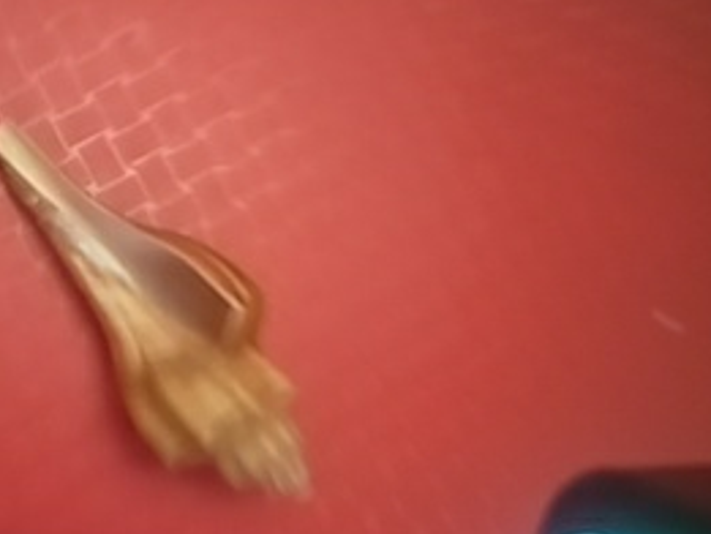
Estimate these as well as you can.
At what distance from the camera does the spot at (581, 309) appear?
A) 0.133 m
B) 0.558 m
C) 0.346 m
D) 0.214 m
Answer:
D
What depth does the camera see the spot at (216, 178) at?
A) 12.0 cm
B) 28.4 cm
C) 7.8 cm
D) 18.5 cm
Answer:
D
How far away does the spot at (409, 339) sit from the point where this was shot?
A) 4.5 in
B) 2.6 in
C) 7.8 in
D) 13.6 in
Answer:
C
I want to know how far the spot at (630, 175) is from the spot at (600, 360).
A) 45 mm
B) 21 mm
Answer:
A
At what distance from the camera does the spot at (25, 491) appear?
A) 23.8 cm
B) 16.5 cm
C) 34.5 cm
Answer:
B
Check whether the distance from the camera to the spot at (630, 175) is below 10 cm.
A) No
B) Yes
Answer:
A
